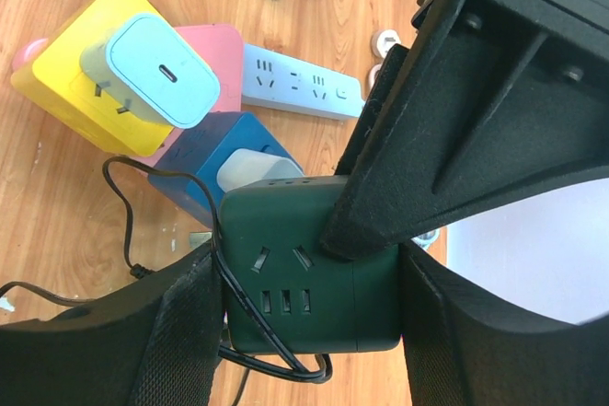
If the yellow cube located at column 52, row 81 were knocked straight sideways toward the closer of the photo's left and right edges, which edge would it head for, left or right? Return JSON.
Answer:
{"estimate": "left"}
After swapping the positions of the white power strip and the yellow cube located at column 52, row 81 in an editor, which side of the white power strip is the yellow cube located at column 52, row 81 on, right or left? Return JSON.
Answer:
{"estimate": "right"}
